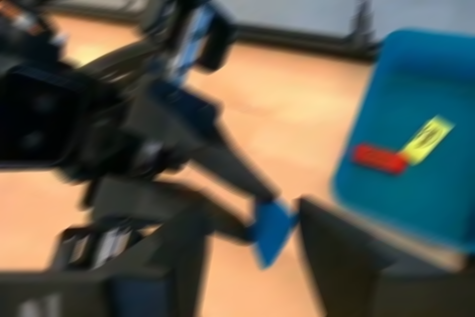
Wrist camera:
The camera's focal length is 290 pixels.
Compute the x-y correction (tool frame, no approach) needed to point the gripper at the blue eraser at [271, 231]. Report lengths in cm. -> 0.6 to the right / 1.3 down
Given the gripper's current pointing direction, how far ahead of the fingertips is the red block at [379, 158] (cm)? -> 18.7
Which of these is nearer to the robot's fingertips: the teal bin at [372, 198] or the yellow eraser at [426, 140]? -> teal bin
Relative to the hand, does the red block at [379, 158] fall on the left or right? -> right
